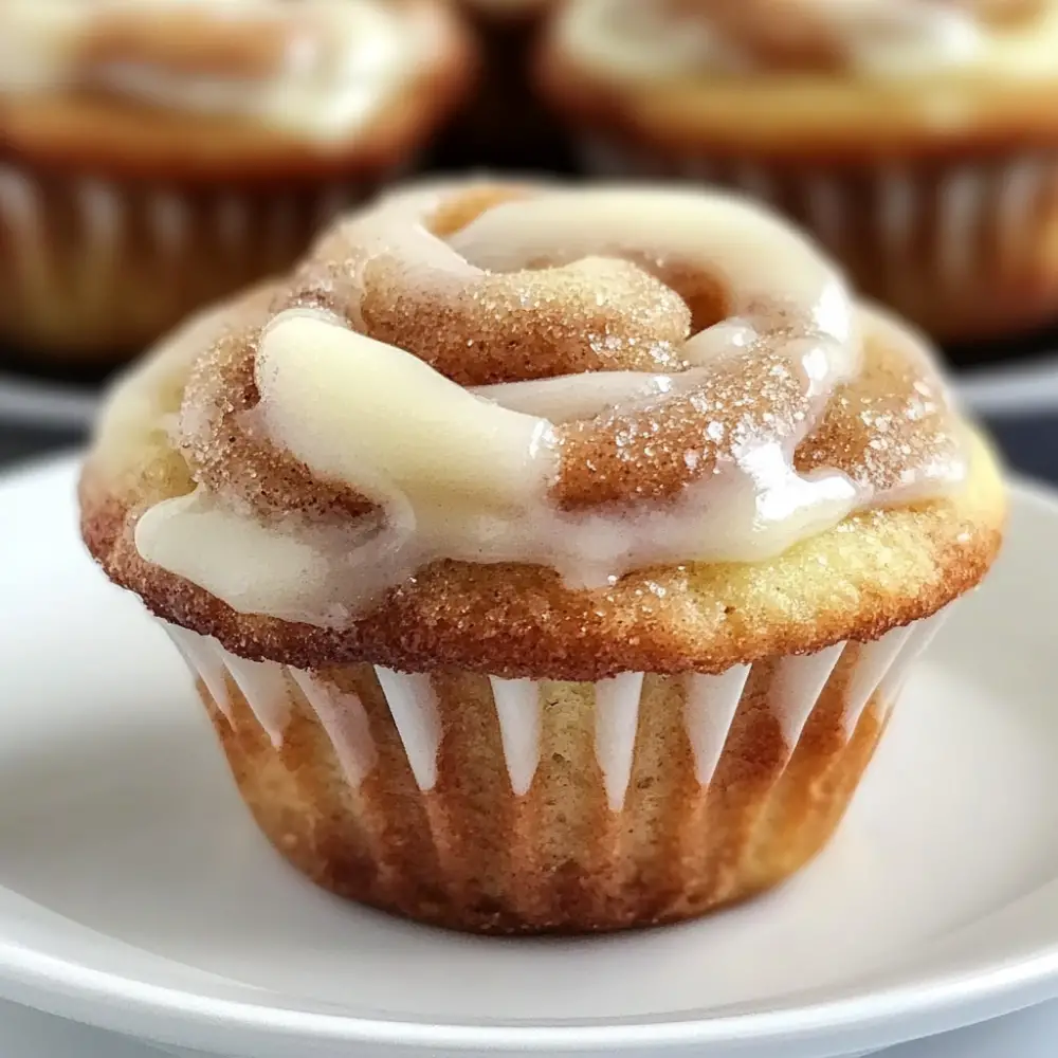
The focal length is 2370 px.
Let's figure out how wide the cinnamon swirl muffin seen at (544, 545) is. Answer in cm.

About 7.5 cm.

Estimate depth: the cinnamon swirl muffin seen at (544, 545). Answer in cm.

About 18.3 cm.

